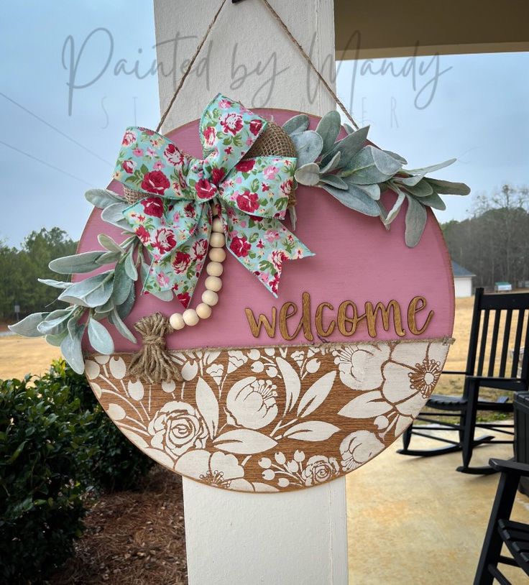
In this image, the depth of the jute tassel is roughly thirty-seven inches.
The estimated distance from the floral ribbon bow near column 205, row 185 to the lamb's ear greenery sprig near column 93, row 289 is seven inches.
The Euclidean distance from the wooden bead garland near column 210, row 282 to the jute tassel near column 154, row 351 measures four inches.
In this image, the depth of the round wooden door hanger near column 250, row 325 is roughly thirty-eight inches.
The estimated depth of the floral ribbon bow from the camera is thirty-five inches.
Looking through the camera, the wooden bead garland is about thirty-seven inches away.
The lamb's ear greenery sprig near column 93, row 289 sits thirty-seven inches from the camera.
